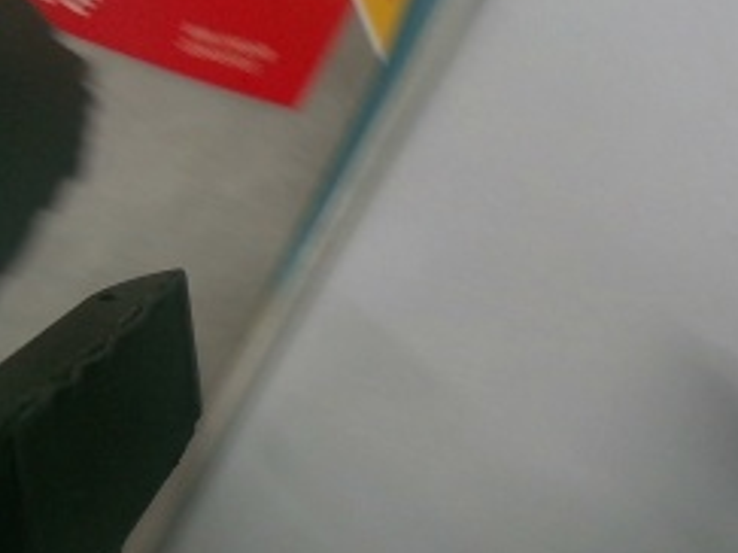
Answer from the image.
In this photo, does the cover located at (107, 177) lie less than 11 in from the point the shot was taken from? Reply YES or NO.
YES.

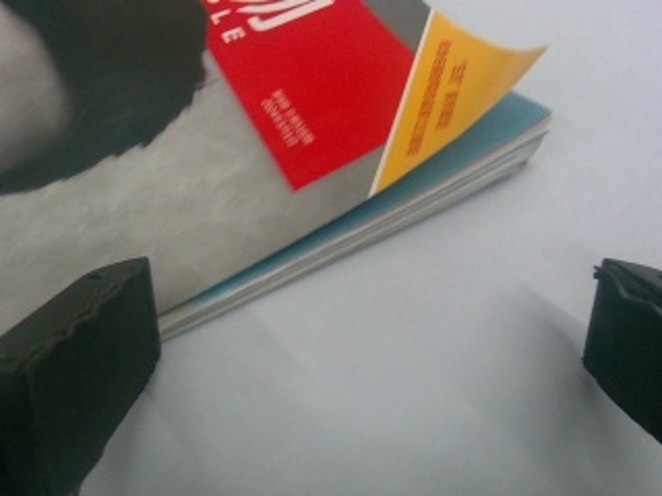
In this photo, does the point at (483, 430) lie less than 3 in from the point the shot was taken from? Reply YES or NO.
NO.

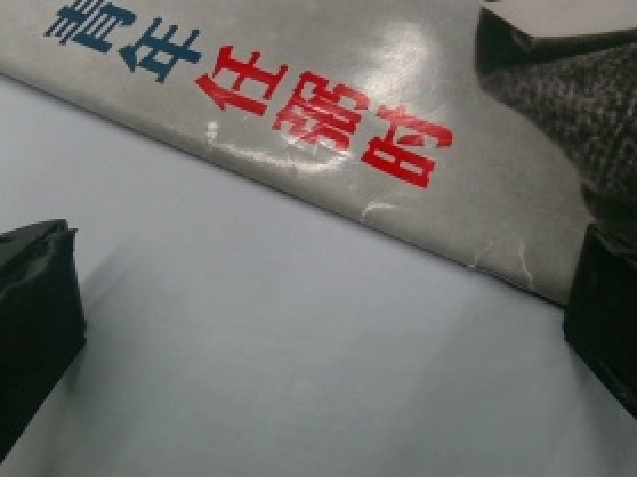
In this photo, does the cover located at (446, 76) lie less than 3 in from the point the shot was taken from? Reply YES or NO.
NO.

